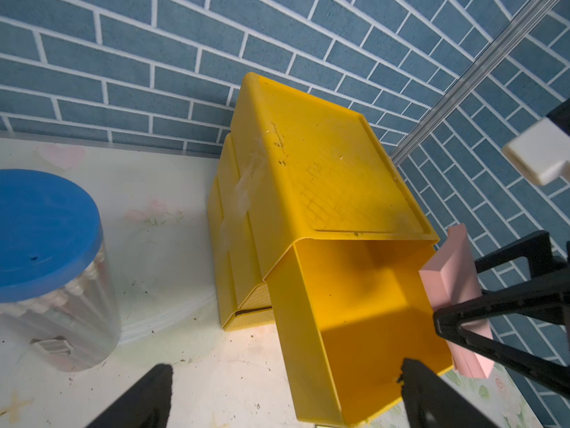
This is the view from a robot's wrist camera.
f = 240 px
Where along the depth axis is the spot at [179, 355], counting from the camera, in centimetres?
28.4 centimetres, roughly.
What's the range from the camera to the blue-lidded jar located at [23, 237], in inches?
Somewhere near 4.6 inches.
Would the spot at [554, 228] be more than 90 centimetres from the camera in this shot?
no
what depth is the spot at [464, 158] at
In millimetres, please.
Approximately 660 millimetres.
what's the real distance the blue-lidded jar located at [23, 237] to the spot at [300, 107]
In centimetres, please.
Roughly 25.7 centimetres.
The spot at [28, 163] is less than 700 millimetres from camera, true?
yes
